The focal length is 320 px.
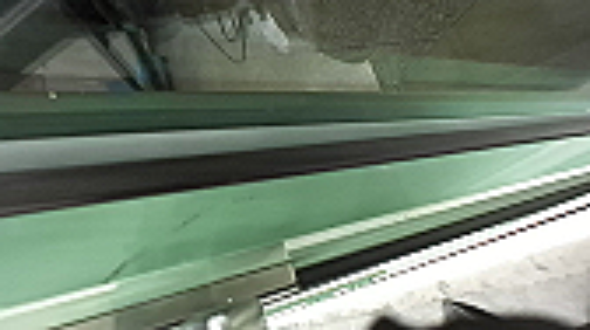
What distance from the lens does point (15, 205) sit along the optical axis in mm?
149

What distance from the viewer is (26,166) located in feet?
0.521

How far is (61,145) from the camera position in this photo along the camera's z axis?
168mm

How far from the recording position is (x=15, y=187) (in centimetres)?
15.2

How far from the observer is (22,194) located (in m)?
0.152

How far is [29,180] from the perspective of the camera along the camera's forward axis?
157 mm

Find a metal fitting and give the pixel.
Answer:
(215,321)
